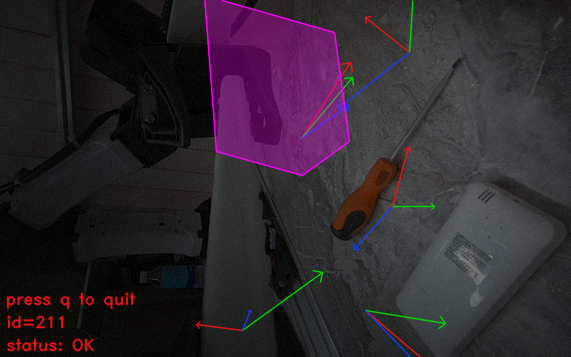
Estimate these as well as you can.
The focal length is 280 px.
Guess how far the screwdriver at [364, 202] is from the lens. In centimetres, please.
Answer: about 32.2 cm
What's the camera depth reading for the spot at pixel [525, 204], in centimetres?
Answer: about 21.7 cm
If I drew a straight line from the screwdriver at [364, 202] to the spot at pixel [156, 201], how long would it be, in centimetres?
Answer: about 65.9 cm
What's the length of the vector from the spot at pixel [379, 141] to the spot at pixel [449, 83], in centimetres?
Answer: about 8.5 cm
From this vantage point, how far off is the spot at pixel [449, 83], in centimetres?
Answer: about 27.2 cm
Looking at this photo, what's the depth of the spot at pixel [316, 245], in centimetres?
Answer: about 42.2 cm
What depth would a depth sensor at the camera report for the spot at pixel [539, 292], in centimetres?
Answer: about 21.8 cm
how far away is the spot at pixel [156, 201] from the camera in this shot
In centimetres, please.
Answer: about 77.7 cm
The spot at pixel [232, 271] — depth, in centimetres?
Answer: about 7.8 cm
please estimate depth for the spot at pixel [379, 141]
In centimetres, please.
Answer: about 33.6 cm
